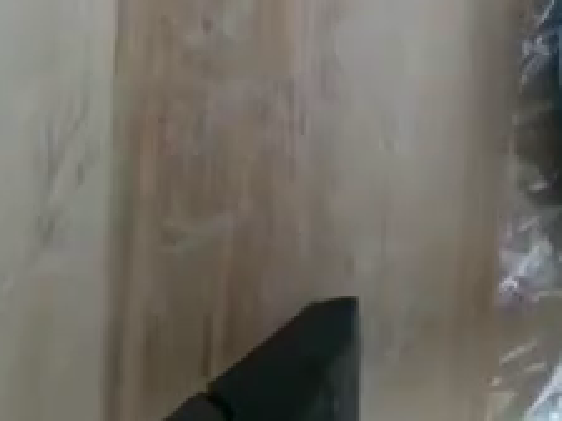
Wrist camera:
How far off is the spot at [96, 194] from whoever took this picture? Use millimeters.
~96 mm
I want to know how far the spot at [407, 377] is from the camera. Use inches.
~4.2 in
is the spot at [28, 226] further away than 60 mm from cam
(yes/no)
yes
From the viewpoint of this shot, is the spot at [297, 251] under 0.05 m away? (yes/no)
no
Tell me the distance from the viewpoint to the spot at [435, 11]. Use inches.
~3.9 in
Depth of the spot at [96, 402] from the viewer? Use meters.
~0.100 m
